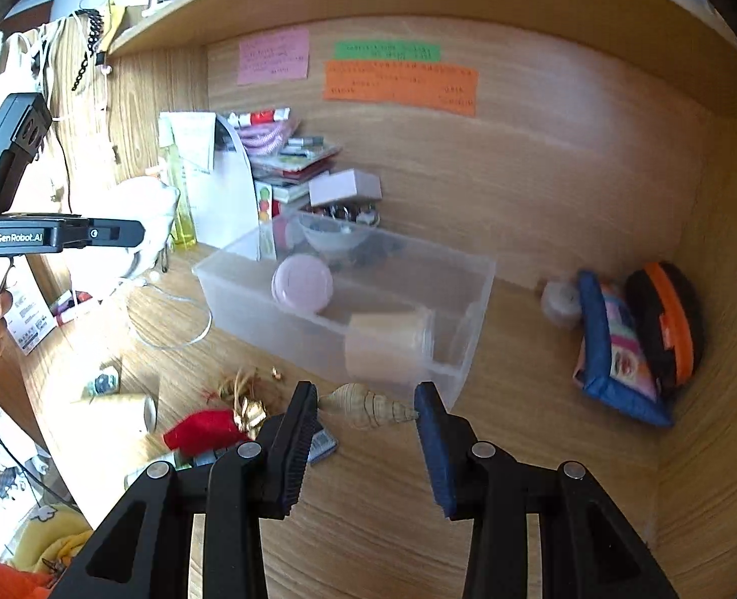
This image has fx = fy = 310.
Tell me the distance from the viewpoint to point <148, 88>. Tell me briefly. Approximately 12.5 in.
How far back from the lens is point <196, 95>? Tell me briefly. Maybe 16.1 in.
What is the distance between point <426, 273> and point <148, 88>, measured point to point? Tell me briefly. Straight line: 20.6 in.
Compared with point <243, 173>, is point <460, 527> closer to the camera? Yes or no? yes
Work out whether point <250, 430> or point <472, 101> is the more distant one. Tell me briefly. Point <472, 101> is the farther one.
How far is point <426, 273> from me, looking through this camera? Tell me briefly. Looks like 13.2 in.
